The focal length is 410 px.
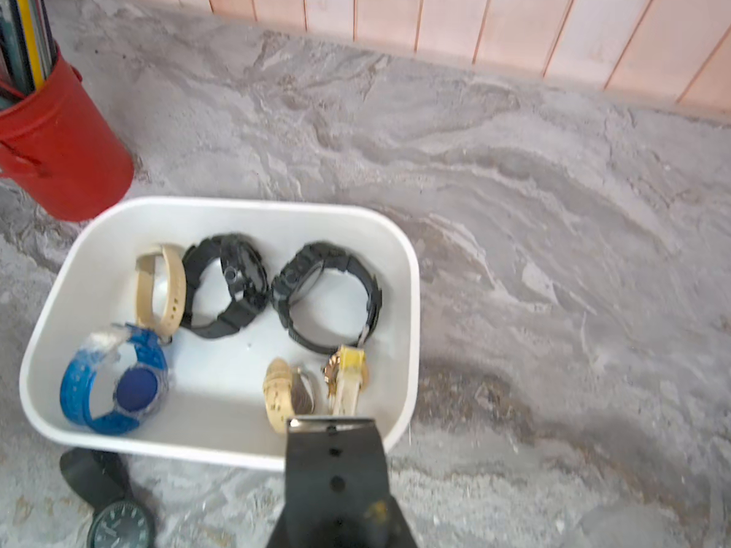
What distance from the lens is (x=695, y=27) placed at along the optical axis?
38.4 centimetres

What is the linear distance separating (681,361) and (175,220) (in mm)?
396

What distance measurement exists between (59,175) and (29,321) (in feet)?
0.391

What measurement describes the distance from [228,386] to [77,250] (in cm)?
14.0

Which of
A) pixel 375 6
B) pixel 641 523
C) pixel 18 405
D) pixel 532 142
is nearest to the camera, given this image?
pixel 641 523

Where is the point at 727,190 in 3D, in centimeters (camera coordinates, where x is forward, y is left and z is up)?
(38.7, -32.0, 6.9)

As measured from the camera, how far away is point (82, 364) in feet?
0.777

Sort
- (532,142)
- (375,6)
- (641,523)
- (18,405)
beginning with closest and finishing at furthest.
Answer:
(641,523) → (18,405) → (532,142) → (375,6)

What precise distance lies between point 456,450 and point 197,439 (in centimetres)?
18.0

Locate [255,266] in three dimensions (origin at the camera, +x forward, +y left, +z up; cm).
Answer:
(30.0, 8.2, 0.5)

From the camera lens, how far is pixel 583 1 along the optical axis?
39.8 centimetres

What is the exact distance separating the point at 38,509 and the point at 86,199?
0.235 meters

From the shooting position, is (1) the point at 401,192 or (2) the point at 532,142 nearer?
(1) the point at 401,192

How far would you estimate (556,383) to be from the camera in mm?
308

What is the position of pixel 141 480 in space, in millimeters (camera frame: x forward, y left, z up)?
(278, 158, -136)

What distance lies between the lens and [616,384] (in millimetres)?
307

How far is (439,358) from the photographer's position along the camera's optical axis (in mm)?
316

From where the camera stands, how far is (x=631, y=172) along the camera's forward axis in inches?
15.66

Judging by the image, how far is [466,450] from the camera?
28.7 centimetres

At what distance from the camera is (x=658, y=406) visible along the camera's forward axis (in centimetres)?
30.0

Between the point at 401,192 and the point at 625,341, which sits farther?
the point at 401,192

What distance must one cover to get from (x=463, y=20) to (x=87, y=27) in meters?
0.470

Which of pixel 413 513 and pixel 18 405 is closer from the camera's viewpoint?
pixel 413 513
